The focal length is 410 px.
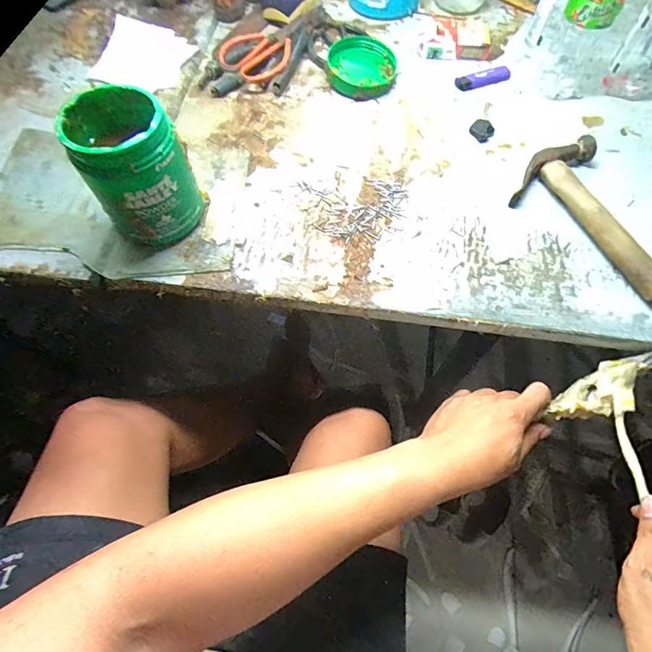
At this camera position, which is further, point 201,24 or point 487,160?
point 201,24

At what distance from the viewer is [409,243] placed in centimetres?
45.3

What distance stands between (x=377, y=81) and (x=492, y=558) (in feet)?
3.004

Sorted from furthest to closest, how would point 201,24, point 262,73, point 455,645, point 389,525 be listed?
1. point 455,645
2. point 201,24
3. point 262,73
4. point 389,525

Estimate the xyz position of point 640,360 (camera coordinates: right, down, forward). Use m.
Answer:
(0.309, 0.034, 0.402)

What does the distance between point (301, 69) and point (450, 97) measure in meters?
0.211

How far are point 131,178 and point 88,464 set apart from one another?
1.108ft

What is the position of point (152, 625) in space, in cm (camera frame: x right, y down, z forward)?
(-9.9, 17.2, 23.5)

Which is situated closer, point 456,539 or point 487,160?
point 487,160

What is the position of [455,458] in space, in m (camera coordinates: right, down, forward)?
(0.111, 0.114, 0.352)

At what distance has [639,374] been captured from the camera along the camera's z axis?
39.9 centimetres

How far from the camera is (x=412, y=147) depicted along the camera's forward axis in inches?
20.31

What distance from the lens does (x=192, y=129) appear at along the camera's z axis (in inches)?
21.33

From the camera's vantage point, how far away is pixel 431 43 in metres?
0.574

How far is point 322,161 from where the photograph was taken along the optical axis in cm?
50.7

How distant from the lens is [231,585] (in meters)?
0.257

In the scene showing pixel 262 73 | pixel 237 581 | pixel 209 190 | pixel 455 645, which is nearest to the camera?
pixel 237 581

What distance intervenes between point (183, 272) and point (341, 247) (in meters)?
0.173

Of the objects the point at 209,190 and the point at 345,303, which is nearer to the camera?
the point at 345,303

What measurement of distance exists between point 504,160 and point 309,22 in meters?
0.349

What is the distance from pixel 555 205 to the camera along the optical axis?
18.29 inches

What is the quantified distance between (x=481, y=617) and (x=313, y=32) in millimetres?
1087

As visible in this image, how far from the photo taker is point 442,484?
1.120 ft
